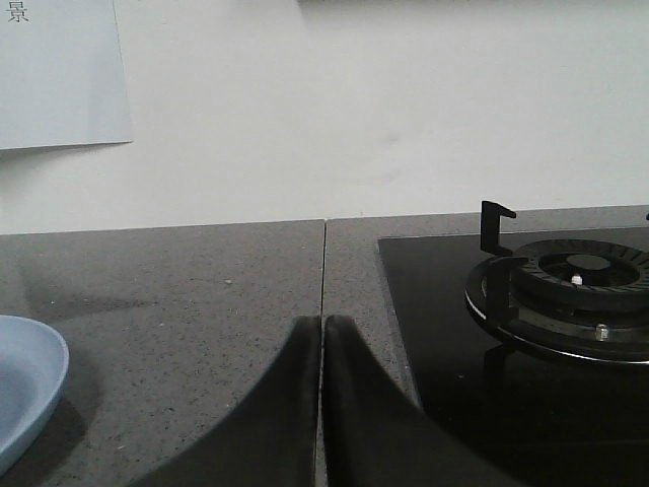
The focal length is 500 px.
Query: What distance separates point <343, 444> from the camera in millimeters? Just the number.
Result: 69
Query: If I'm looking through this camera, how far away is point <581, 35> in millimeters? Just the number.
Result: 582
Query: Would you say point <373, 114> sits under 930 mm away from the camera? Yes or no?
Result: Yes.
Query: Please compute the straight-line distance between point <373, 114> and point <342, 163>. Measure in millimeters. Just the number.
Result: 72
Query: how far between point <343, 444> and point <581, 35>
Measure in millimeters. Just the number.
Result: 641
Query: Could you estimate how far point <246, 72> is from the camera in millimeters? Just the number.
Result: 604
